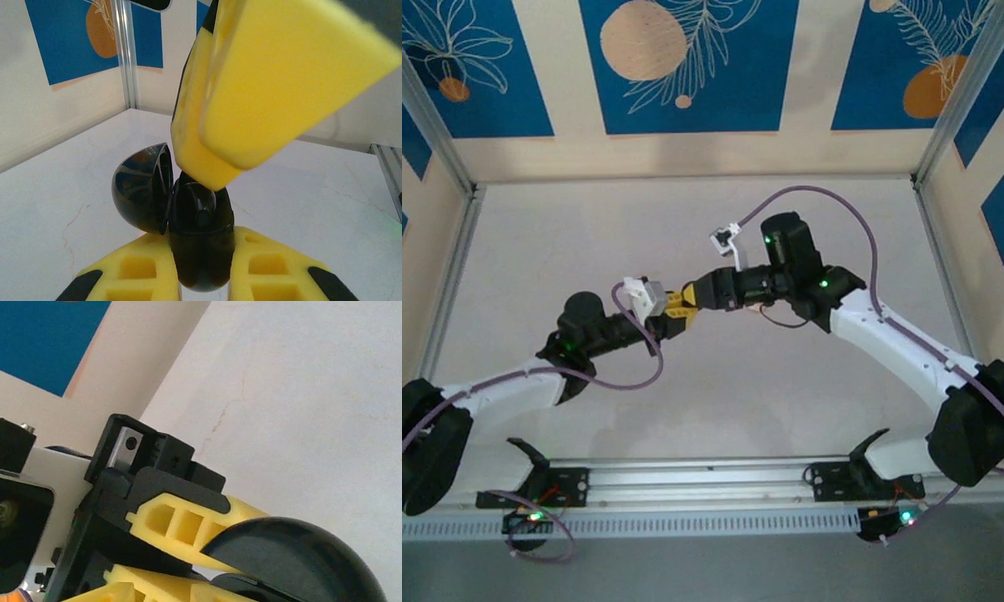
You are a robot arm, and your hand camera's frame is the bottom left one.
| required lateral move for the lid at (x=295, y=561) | Right |
